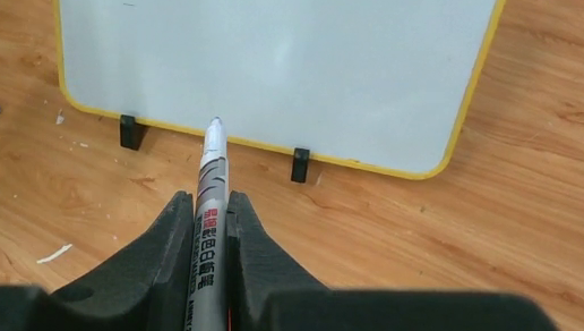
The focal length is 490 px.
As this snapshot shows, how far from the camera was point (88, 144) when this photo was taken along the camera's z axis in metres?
0.45

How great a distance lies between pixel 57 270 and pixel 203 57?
0.22 metres

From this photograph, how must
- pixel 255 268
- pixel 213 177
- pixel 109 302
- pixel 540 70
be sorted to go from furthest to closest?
pixel 540 70 > pixel 213 177 > pixel 255 268 > pixel 109 302

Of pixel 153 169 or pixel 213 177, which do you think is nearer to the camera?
pixel 213 177

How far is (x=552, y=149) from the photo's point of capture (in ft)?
1.52

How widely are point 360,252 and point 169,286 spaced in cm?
35.1

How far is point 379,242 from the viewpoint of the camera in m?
0.42

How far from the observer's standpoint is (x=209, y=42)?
1.253 ft

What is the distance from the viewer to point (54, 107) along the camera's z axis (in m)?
0.47

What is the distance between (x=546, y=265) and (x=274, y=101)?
0.26 m

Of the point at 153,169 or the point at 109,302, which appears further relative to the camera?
the point at 153,169

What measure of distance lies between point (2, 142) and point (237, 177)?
0.780 feet

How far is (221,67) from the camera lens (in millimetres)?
393

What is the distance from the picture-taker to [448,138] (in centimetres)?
40.6

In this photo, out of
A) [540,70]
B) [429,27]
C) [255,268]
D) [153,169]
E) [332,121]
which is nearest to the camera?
[255,268]

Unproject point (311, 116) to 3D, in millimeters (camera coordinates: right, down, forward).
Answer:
(15, -41, 410)

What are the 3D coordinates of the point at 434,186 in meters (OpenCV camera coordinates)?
(0.122, 0.018, 0.445)

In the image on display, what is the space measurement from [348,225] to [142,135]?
20.6 centimetres

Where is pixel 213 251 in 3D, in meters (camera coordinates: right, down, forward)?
(-0.019, 0.020, 0.116)

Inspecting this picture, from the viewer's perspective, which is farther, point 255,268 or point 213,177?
point 213,177

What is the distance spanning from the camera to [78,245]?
414 mm

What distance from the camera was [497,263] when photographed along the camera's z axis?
421 mm

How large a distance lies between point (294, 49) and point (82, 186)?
0.23 metres
